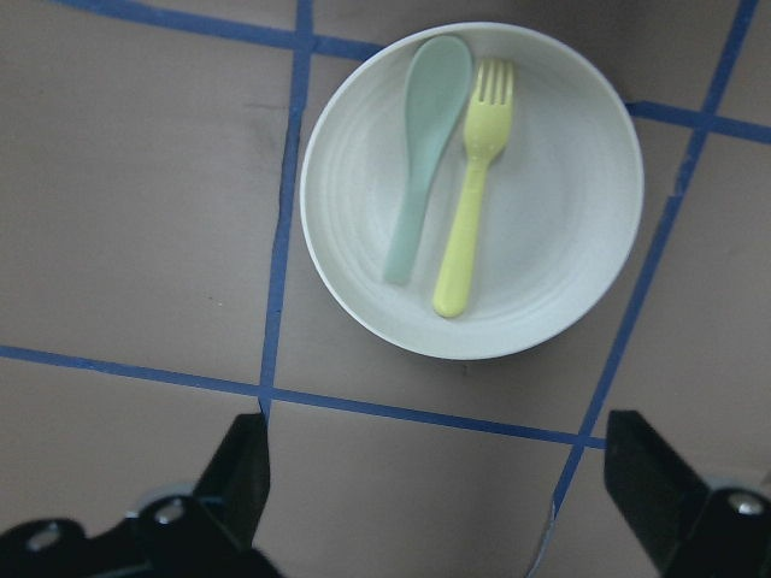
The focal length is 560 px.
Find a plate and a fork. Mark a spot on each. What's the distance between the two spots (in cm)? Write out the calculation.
Plate: at (563, 198), depth: about 35.1 cm
Fork: at (490, 101), depth: about 31.1 cm
Gap across the image: about 7.0 cm
Depth gap = 35.1 - 31.1 = 4.0 cm
Distance = sqrt(gap across the image^2 + depth gap^2) = sqrt(7.0^2 + 4.0^2) = 8.1 cm
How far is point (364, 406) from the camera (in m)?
0.41
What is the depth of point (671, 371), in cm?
40.2
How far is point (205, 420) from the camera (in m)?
0.41
